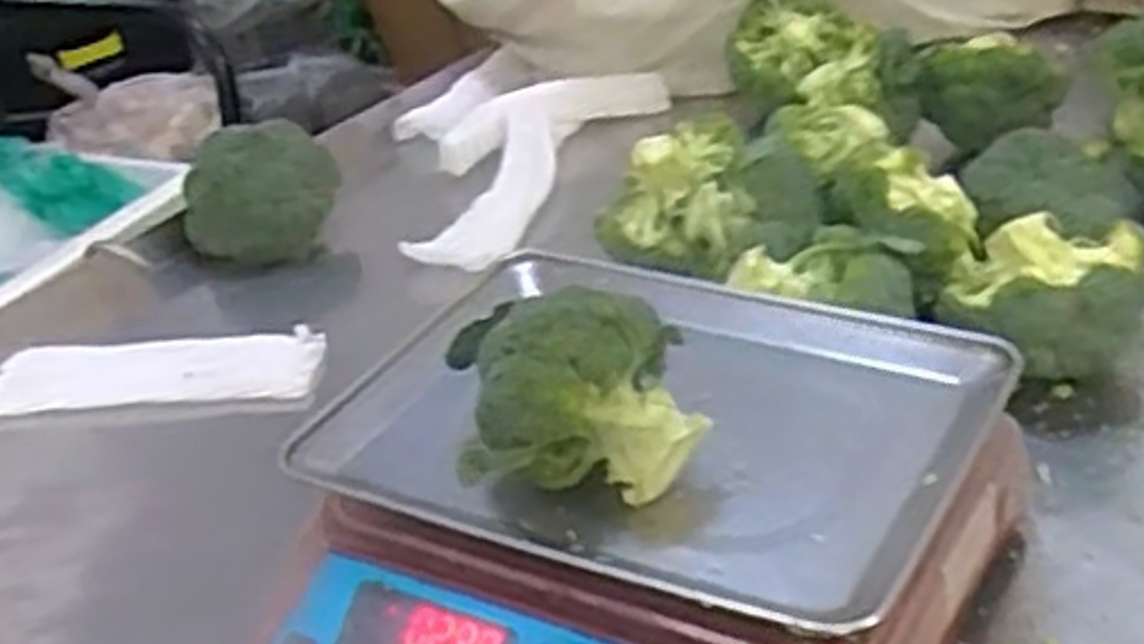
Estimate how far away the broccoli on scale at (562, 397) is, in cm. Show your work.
Opposite edges: (473, 420), (710, 421)
Actual size ≈ 11.6 cm
Size in pixels = √((710 − 473)² + (421 − 420)²) = 237 px
Focal length ≈ 1380 px
Distance from the camera = focal length × actual size / size in pixels = 1380 × 11.6 / 237 = 67.5 cm
